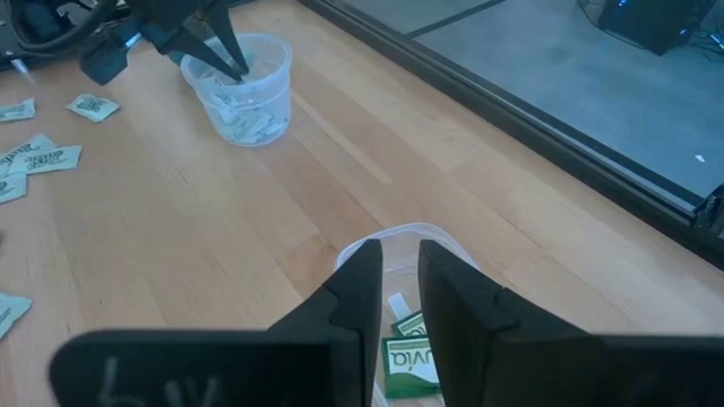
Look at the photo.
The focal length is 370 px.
Input: How far to the left or right of where the gripper is pointing is the green packet at [411, 373]?
Output: Right: 0.9 inches
Input: Check the wrist cam and decide if the hand goes up or down to aim at the green packet at [411, 373].
Output: Down
Input: Please tell me the depth of the green packet at [411, 373] as seen from the camera.
Output: ~9.7 inches
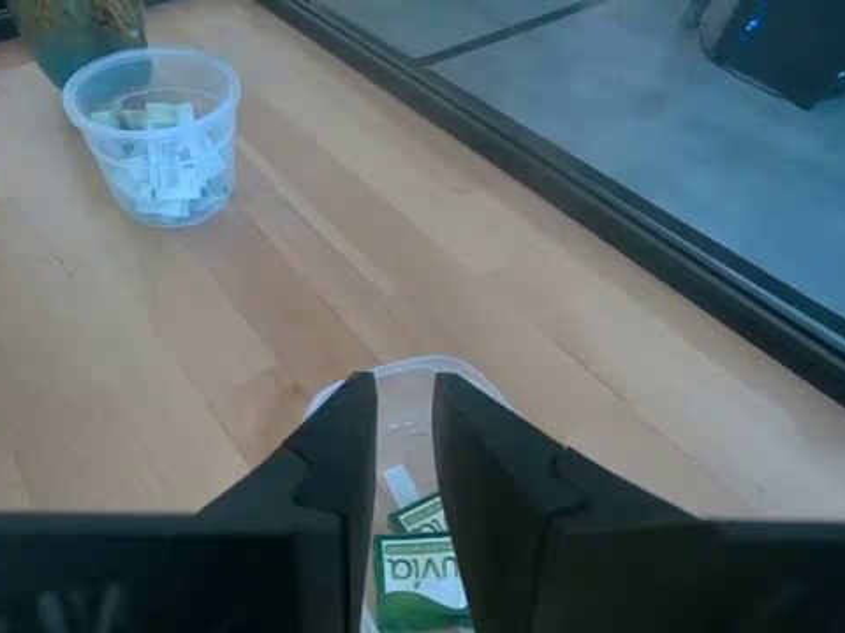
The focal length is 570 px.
Input: How far to the left or right of where the gripper is pointing is the green packet at [421, 598]?
Output: Right: 0.8 inches
Input: Check the wrist cam and decide if the hand goes up or down to aim at the green packet at [421, 598].
Output: Down
Input: Please tell me the depth of the green packet at [421, 598] as seen from the camera.
Output: ~9.3 inches
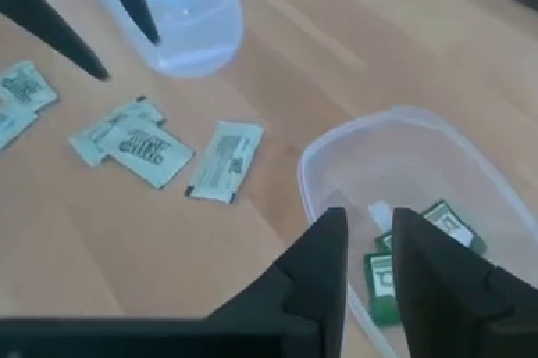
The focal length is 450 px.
Input: How far to the left or right of where the gripper is pointing is the green-and-white packet at [216, 183]?
Output: Left: 3.2 inches
Input: Please tell me the depth of the pale green packet at [24, 89] as seen from the camera.
Output: ~14.0 inches
